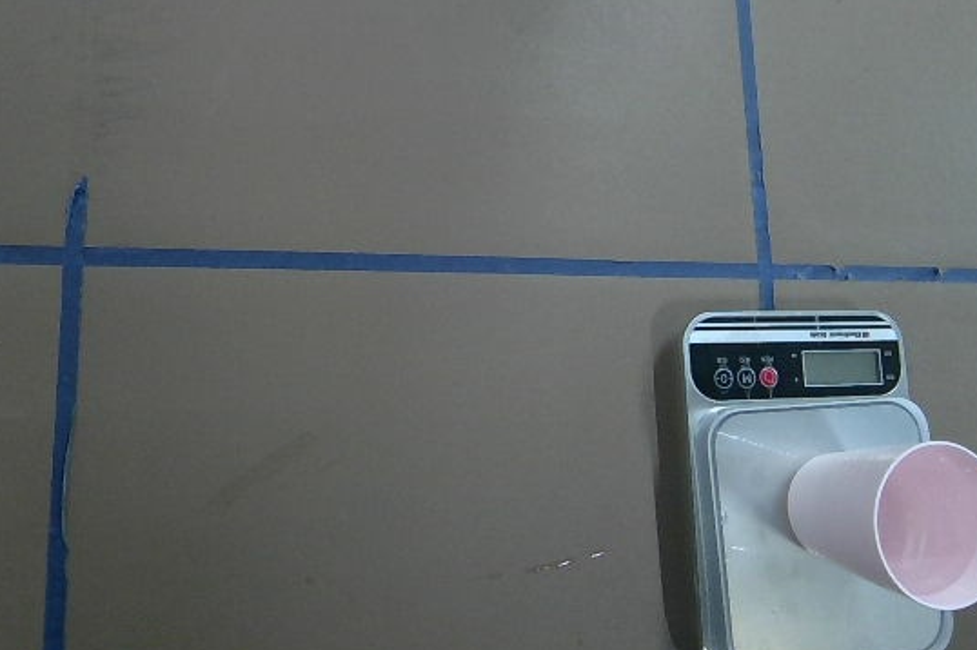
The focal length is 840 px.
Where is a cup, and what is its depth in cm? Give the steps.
Position in the image: (914, 518)
Edges: (872, 579), (935, 442)
Size in pixels = sqrt((935 - 872)**2 + (579 - 442)**2) = 151 px
True size ~ 7.2 cm
Depth = focal length * true size / size in pixels = 840 * 7.2 / 151 = 40.1 cm
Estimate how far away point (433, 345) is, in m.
0.47
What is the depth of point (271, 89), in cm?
47.1
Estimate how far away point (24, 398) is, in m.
0.42
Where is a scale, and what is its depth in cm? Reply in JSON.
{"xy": [789, 387], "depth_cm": 49.6}
